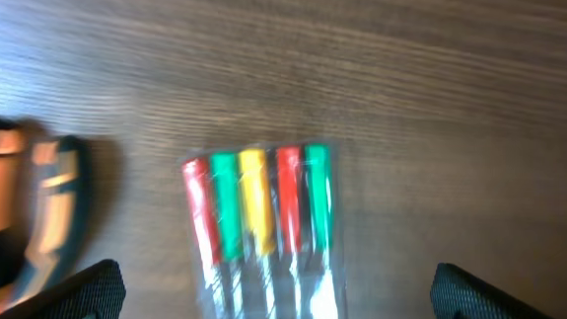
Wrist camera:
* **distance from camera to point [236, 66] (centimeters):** 15
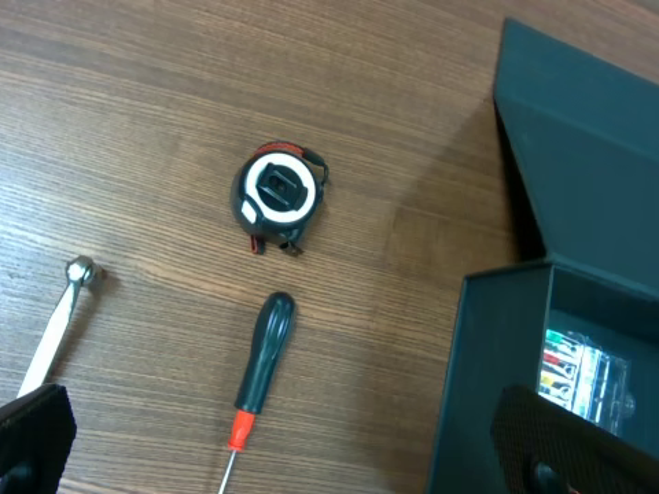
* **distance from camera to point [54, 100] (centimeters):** 27
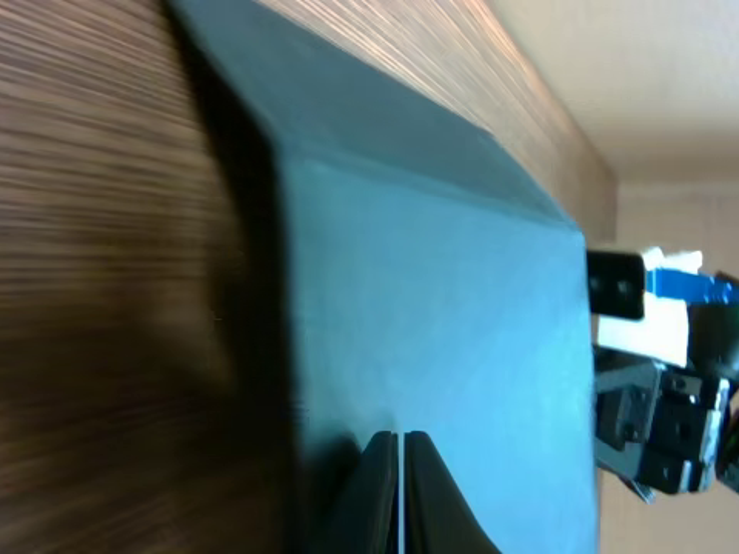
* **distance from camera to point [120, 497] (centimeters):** 13
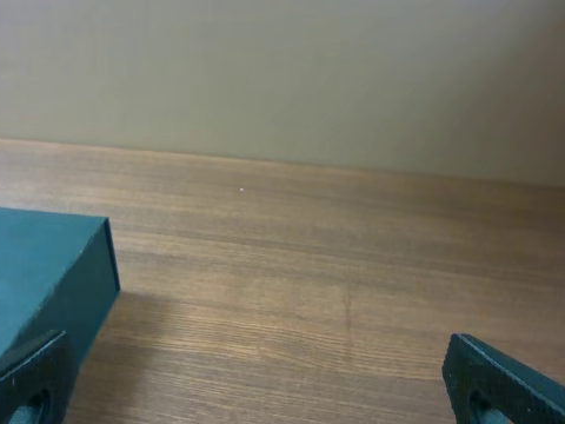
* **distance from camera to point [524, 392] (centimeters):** 7
